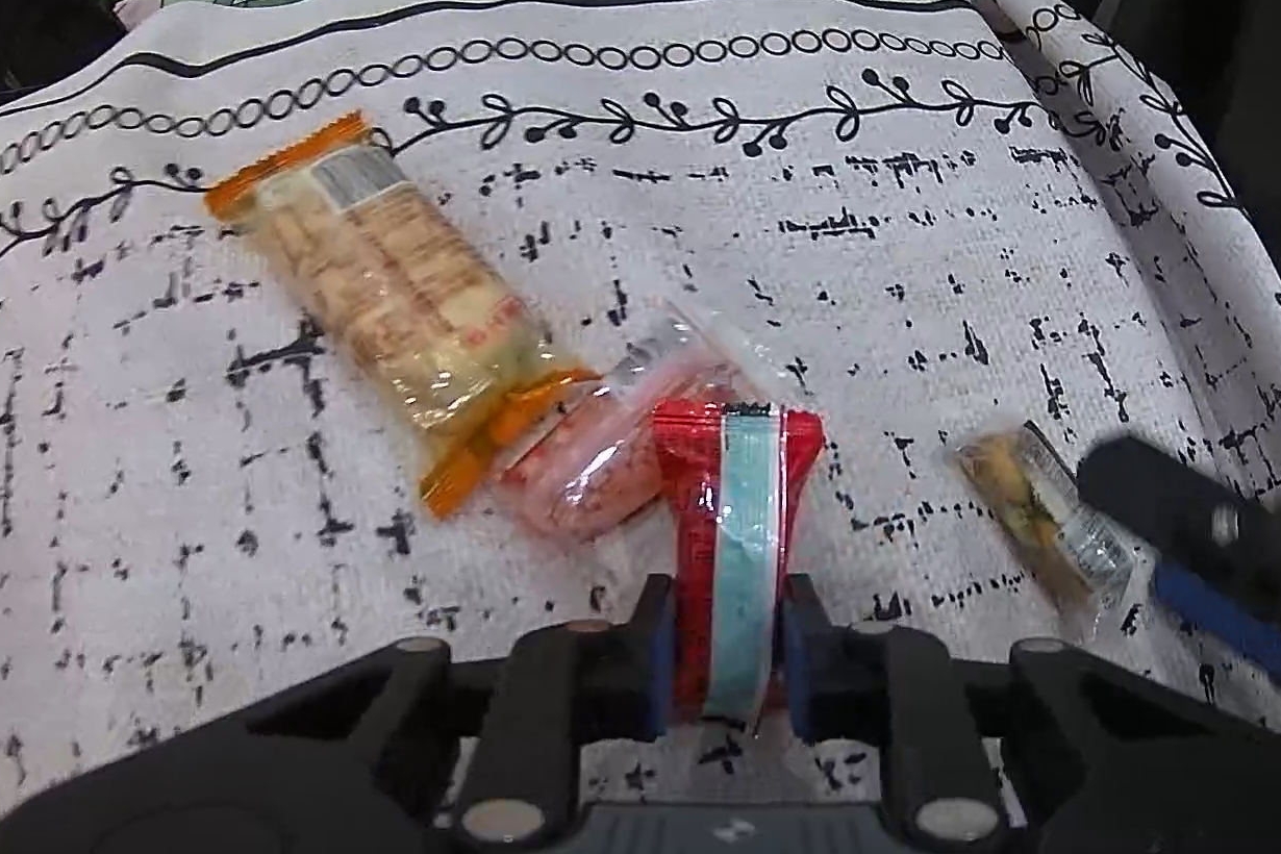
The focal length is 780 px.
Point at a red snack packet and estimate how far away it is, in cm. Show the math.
Pixel: (735, 462)
Edge pixels: (722, 717), (739, 405)
Span in the image = sqrt((739 - 722)**2 + (717 - 405)**2) = 312 px
True span ~ 5.4 cm
Distance from the camera = focal length * true span / span in the image = 780 * 5.4 / 312 = 13.5 cm
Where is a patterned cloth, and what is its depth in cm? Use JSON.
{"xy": [162, 486], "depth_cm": 14.3}
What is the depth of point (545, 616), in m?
0.154
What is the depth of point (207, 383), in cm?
15.3
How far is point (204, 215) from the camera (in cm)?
16.3
